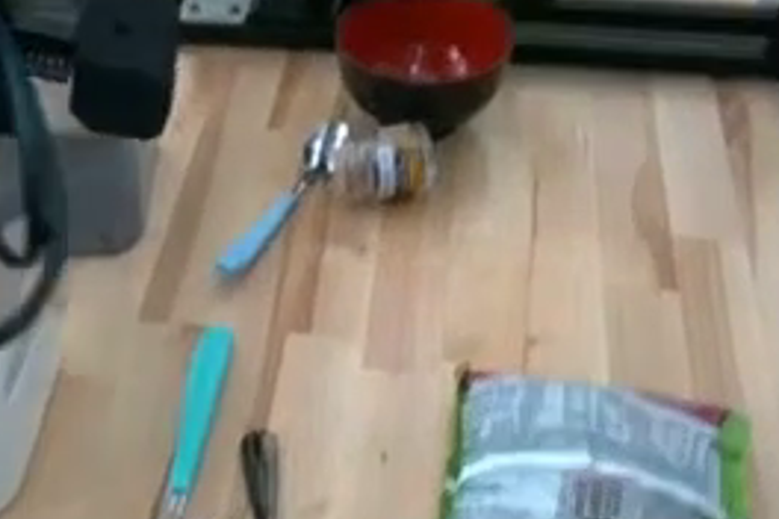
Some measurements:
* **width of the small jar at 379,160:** 45 mm
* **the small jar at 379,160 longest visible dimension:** 65 mm
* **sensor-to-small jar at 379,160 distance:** 588 mm
